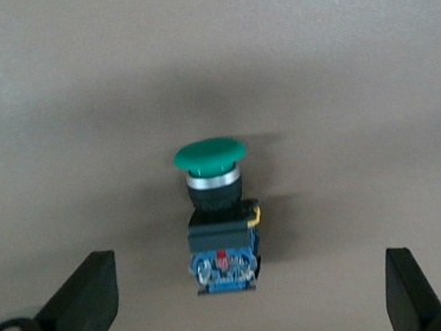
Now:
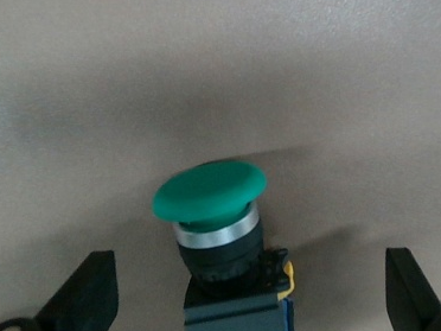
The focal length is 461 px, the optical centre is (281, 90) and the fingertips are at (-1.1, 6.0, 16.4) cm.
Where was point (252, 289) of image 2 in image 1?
[231, 218]
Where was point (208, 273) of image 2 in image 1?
[205, 205]
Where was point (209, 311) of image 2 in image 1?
[204, 229]
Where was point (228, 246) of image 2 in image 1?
[218, 189]
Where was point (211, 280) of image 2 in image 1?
[206, 210]
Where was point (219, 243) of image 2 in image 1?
[213, 187]
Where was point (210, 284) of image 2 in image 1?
[206, 212]
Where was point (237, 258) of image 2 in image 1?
[224, 197]
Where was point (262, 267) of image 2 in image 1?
[239, 207]
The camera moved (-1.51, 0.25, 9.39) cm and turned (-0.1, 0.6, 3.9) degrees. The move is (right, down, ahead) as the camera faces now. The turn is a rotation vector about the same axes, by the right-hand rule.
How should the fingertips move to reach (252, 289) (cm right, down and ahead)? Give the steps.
In image 1: (231, 218)
Lens distortion: small
Without the rotation = (231, 218) rotated by (0.1, -0.6, -3.9) degrees = (235, 221)
Parallax in y = 221 - 289 = -68 px
Pixels from centre = 221 - 90 = 131 px
Depth = (focal length * move down - pixels from centre * move ahead) / parallax = (461 * 0.25 - 131 * 9.39) / (-68) = (115.25 - 1230.09) / (-68) = -1114.84 / (-68) = 16.4 cm
Right of the camera = (x - centre x) * depth / focal length = (252 - 281) * 16.4 / 461 = -1.0 cm
Down from the camera = (y - centre y) * depth / focal length = (289 - 90) * 16.4 / 461 = 7.1 cm
From the fingertips = (right, down, depth) - fingertips = (-1.0, 7.1, 16.4) - (-1.1, 6.0, 16.4) = (0.1, 1.1, 0.0) cm
Between the fingers? maybe
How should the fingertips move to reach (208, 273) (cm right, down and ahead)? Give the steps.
In image 1: (205, 205)
Lens distortion: small
Without the rotation = (205, 205) rotated by (0.1, -0.6, -3.9) degrees = (208, 209)
Parallax in y = 209 - 273 = -64 px
Pixels from centre = 209 - 90 = 119 px
Depth = (focal length * move down - pixels from centre * move ahead) / parallax = (461 * 0.25 - 119 * 9.39) / (-64) = (115.25 - 1117.41) / (-64) = -1002.16 / (-64) = 15.7 cm
Right of the camera = (x - centre x) * depth / focal length = (208 - 281) * 15.7 / 461 = -2.5 cm
Down from the camera = (y - centre y) * depth / focal length = (273 - 90) * 15.7 / 461 = 6.2 cm
From the fingertips = (right, down, depth) - fingertips = (-2.5, 6.2, 15.7) - (-1.1, 6.0, 16.4) = (-1.4, 0.2, -0.7) cm
Between the fingers? yes
